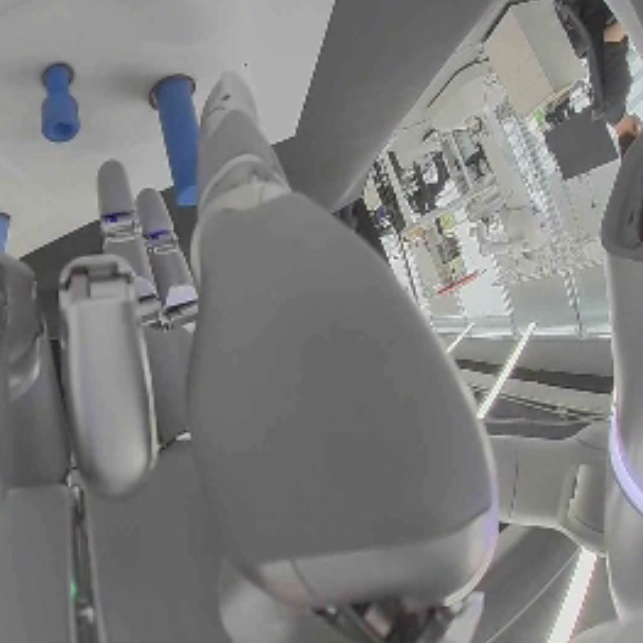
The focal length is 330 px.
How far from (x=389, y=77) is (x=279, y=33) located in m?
0.134

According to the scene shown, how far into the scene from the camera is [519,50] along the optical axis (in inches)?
64.65

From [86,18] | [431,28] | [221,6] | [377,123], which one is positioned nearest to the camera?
[86,18]

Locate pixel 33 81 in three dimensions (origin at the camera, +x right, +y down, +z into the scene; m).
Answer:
(-0.099, -0.063, 0.070)

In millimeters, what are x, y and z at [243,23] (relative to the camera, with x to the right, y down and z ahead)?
(-30, -99, 110)

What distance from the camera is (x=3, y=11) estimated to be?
0.044m

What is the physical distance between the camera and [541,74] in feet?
5.255

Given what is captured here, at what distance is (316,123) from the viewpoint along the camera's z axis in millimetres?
247

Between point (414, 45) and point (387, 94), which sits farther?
point (387, 94)

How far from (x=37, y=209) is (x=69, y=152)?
0.053 meters

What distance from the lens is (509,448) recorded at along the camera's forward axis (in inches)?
15.73

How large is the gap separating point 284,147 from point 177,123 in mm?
159

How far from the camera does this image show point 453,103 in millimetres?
2416

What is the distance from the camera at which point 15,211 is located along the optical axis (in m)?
0.125

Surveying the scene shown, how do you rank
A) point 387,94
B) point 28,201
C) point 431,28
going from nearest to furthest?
point 28,201 < point 431,28 < point 387,94

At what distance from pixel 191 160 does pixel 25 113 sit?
0.070 metres

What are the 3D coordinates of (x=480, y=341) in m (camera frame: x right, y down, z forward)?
(2.057, 0.263, 4.115)

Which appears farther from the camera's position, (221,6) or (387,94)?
(387,94)

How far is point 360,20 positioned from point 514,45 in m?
2.323

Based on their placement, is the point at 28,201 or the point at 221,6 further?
the point at 28,201

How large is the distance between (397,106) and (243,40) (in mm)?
221

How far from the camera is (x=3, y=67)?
0.058 metres

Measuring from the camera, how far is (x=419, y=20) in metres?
0.174
